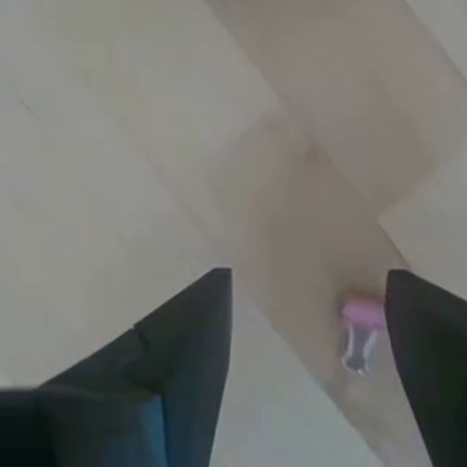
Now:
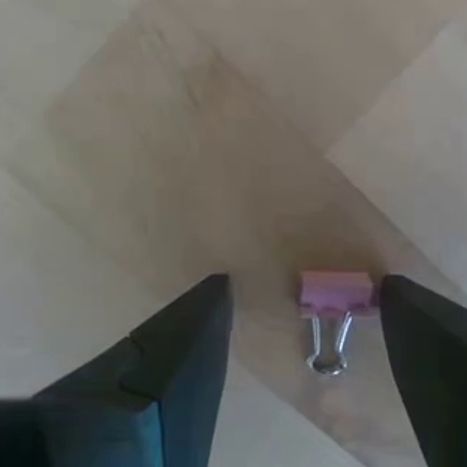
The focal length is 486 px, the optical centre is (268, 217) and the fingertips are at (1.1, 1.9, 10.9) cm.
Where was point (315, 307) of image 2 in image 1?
[351, 319]
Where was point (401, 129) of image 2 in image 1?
[430, 212]
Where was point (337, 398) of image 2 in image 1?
[358, 391]
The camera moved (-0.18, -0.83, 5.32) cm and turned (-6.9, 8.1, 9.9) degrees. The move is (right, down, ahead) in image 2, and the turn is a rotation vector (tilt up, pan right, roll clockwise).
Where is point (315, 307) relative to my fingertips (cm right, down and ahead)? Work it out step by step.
Same point in image 1: (351, 319)
Lens distortion: small
Without the rotation = (351, 319) rotated by (6.9, -8.1, -9.9) degrees = (292, 249)
Disparity in y = 249 − 307 = -58 px
Pixels from centre = 249 − 217 = 32 px
Depth = (focal length × move down − pixels from centre × move ahead) / disparity = (486 × (-0.83) − 32 × 5.32) / (-58) = (-403.38 − 170.24) / (-58) = -573.62 / (-58) = 9.9 cm
Right of the camera = (x − centre x) × depth / focal length = (315 − 268) × 9.9 / 486 = 1.0 cm
Down from the camera = (y − centre y) × depth / focal length = (307 − 217) × 9.9 / 486 = 1.8 cm
Offset = (right, down, depth) − fingertips = (1.0, 1.8, 9.9) − (1.1, 1.9, 10.9) = (-0.1, -0.1, -1.0) cm
Would the fingertips close on that exact spot? yes
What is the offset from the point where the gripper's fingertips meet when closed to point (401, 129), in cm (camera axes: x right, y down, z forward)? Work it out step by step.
Same point in image 1: (430, 212)
Lens distortion: small
Without the rotation = (430, 212) rotated by (6.9, -8.1, -9.9) degrees = (350, 133)
Disparity in x = 350 − 401 = -51 px
Pixels from centre = 350 − 268 = 82 px
Depth = (focal length × move right − pixels from centre × move ahead) / disparity = (486 × (-0.18) − 82 × 5.32) / (-51) = (-87.48 − 436.24) / (-51) = -523.72 / (-51) = 10.3 cm
Right of the camera = (x − centre x) × depth / focal length = (401 − 268) × 10.3 / 486 = 2.8 cm
Down from the camera = (y − centre y) × depth / focal length = (129 − 217) × 10.3 / 486 = -1.9 cm
Offset = (right, down, depth) − fingertips = (2.8, -1.9, 10.3) − (1.1, 1.9, 10.9) = (1.7, -3.8, -0.6) cm
Would the fingertips close on that exact spot? no
